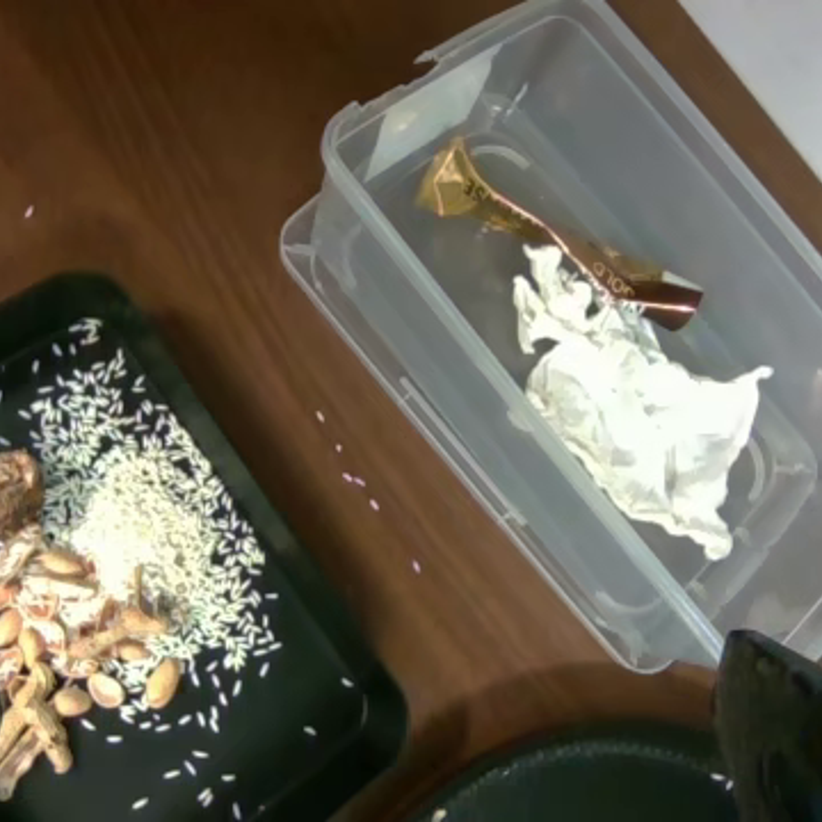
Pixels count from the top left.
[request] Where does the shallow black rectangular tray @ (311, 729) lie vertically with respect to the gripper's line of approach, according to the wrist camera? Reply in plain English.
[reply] I'd say 222 millimeters down.
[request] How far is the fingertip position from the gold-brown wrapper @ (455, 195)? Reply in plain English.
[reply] Approximately 371 millimeters.
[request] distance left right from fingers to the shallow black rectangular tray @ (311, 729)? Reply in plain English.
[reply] About 24 millimeters left.
